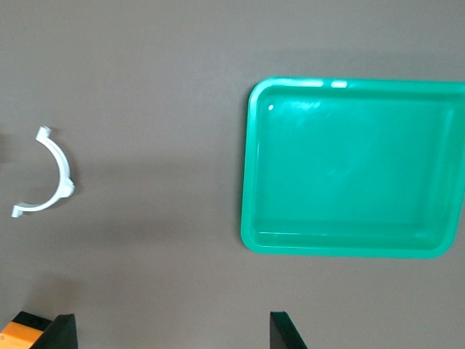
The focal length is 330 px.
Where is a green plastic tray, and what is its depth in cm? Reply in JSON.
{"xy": [354, 168], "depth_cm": 50.8}
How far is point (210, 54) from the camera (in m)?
0.475
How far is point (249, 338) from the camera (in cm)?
58.1
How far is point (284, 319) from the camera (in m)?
0.137
